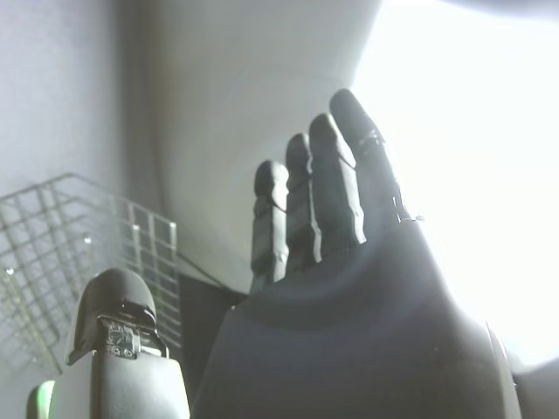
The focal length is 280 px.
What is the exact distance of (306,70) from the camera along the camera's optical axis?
13.66 inches

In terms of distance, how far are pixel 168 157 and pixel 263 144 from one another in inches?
6.30

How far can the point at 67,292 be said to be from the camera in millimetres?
379

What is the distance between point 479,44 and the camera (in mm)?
289

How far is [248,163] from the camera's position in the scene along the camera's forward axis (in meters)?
0.429

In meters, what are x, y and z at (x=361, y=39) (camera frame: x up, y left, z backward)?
(0.199, -0.073, -0.316)

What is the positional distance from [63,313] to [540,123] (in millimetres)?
647

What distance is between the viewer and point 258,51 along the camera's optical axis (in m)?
0.347

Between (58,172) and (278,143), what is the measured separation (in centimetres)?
26.1

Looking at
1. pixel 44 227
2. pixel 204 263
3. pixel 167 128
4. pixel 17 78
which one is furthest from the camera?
pixel 204 263

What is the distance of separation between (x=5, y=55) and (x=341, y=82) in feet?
1.063

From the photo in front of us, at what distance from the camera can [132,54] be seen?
34.1cm

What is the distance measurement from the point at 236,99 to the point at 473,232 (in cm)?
38.6

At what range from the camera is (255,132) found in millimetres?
402

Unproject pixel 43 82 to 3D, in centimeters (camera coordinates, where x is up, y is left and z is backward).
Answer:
(12.9, 24.1, -26.4)

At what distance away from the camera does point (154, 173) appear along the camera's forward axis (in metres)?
0.448

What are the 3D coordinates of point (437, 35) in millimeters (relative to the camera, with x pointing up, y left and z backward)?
(192, -149, -296)

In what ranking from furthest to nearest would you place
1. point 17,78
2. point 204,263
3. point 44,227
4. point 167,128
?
point 204,263 > point 167,128 > point 44,227 > point 17,78

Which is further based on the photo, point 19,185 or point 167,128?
point 167,128

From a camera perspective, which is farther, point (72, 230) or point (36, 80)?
point (72, 230)

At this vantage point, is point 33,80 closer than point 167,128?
Yes

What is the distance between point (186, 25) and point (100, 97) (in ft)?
0.444

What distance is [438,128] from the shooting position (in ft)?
1.139
